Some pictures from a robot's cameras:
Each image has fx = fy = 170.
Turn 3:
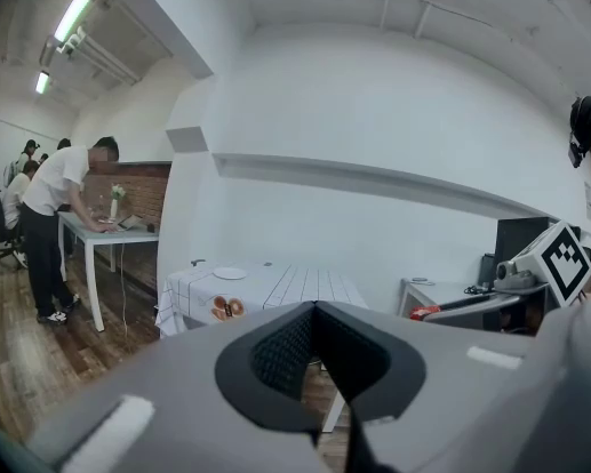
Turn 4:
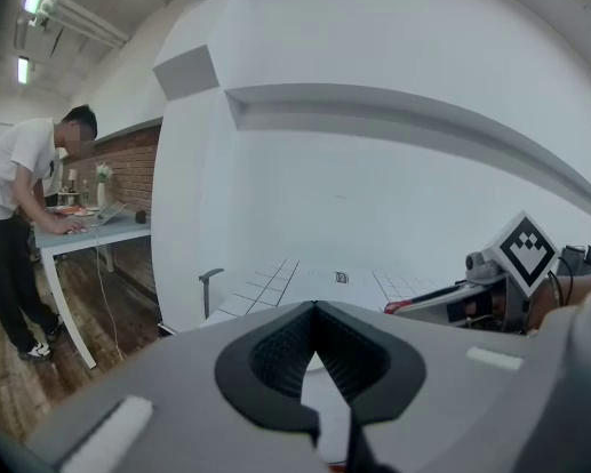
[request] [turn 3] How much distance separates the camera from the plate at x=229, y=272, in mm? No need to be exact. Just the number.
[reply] 809
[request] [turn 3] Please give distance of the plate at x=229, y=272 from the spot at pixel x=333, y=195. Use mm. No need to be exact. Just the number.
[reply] 851
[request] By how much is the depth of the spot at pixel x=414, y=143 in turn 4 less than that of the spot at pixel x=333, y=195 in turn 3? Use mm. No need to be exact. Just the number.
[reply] 604
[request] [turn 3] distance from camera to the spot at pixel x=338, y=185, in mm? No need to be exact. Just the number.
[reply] 1195
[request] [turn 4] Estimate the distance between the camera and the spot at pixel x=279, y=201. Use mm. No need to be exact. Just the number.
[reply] 809
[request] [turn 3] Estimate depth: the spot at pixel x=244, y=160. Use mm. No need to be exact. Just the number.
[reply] 1309
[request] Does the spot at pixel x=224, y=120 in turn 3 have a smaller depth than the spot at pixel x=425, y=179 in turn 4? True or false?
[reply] False.
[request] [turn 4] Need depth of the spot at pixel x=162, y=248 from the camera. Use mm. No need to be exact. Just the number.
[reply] 846
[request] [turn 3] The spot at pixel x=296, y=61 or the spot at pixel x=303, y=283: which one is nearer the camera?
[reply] spot at pixel x=303, y=283
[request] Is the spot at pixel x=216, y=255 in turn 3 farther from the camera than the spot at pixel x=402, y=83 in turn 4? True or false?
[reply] True.
